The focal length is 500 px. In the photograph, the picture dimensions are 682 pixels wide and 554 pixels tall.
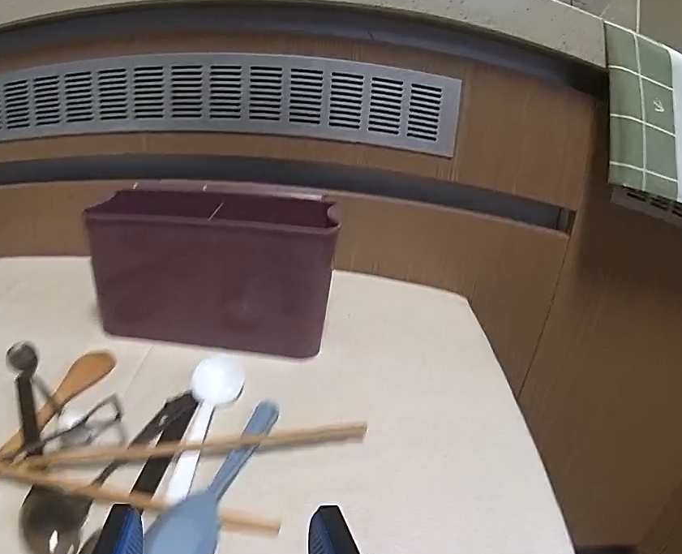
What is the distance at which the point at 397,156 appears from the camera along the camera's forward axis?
1.592ft

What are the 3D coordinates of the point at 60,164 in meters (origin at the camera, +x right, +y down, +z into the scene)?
(-0.291, -0.137, 0.474)

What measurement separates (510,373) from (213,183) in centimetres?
40.0

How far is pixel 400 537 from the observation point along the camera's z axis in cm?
23.7

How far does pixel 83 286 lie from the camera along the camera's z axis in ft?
1.460

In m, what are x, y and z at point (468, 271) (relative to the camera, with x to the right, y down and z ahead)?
(0.138, -0.010, 0.531)

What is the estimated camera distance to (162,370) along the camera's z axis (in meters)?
0.341

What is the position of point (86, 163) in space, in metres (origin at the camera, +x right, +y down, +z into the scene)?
(-0.260, -0.133, 0.476)

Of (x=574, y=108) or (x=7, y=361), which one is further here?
(x=574, y=108)

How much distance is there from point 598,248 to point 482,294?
153 mm

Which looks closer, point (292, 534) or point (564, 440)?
point (292, 534)

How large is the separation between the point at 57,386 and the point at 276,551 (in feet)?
0.660

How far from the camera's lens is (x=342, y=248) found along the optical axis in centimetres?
52.4

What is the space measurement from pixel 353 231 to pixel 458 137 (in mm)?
148

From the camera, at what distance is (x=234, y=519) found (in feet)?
0.749

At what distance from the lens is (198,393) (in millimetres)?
315

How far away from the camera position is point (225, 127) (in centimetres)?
46.7

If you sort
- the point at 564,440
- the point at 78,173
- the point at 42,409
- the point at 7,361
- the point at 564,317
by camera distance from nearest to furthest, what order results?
1. the point at 42,409
2. the point at 7,361
3. the point at 78,173
4. the point at 564,317
5. the point at 564,440

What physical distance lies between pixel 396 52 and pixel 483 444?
0.351 m

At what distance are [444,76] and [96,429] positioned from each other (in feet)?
1.407

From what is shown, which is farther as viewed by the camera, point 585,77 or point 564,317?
point 564,317

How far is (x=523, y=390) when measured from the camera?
1.935 feet

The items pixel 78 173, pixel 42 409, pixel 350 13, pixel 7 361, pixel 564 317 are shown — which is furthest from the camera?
pixel 564 317
